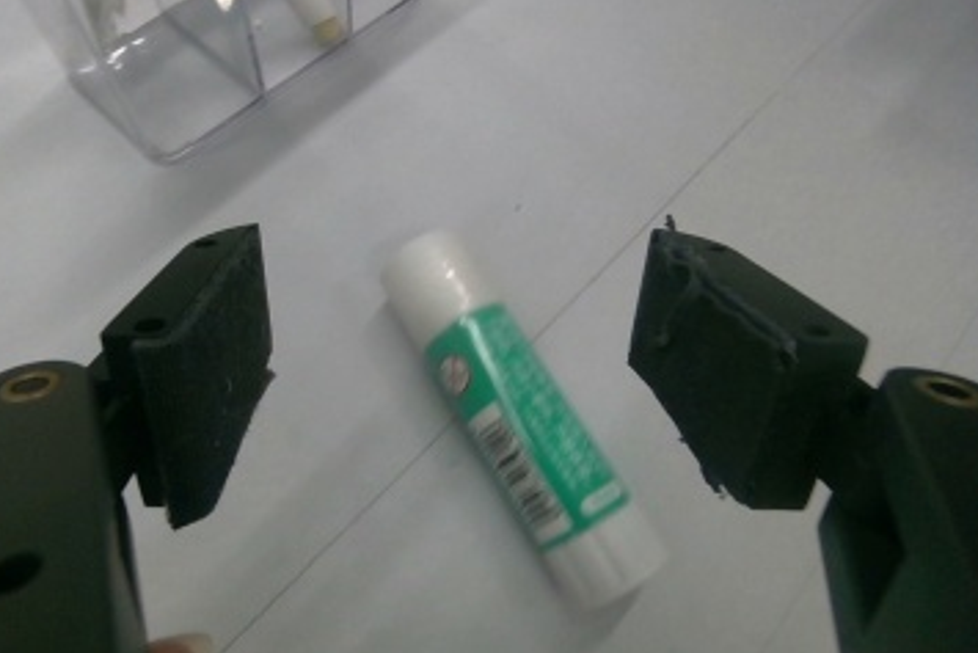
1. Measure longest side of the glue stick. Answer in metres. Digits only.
0.097
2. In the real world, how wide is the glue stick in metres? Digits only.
0.025
